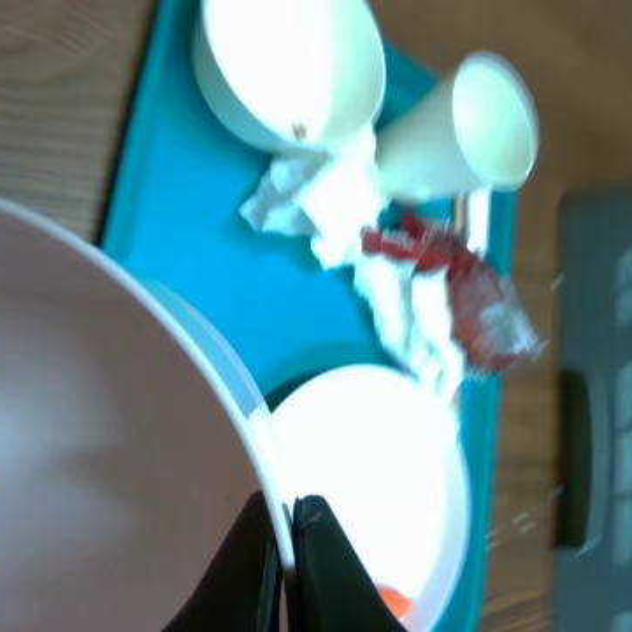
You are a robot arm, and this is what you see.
Before I do anything, I need to know how wide the cup at [459, 143] is.
[a] 66 mm
[b] 43 mm
a
Work out how long the cup at [459, 143] is.
[a] 51 mm
[b] 26 mm
[c] 98 mm
c
Looking at this photo, what's the depth of the teal tray?
[a] 349 mm
[b] 489 mm
a
need distance the teal tray at [283, 308] to the cup at [459, 143]
[a] 386 mm
[b] 84 mm
[c] 232 mm
[d] 139 mm
d
